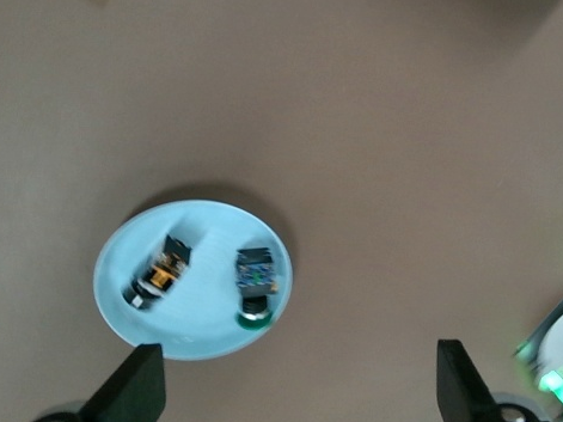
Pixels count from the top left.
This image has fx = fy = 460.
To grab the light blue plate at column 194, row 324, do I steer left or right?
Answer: It's left for the light blue plate at column 194, row 324.
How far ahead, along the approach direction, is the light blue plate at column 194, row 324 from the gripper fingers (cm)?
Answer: That'd be 31.8 centimeters.
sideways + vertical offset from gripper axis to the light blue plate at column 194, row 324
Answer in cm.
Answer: Go 13.8 centimeters to the left and 12.6 centimeters down.
